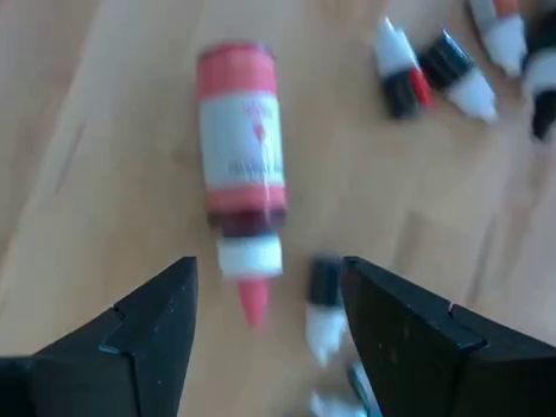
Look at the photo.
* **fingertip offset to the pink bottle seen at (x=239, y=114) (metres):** left 0.01, then up 0.04, then forward 0.05
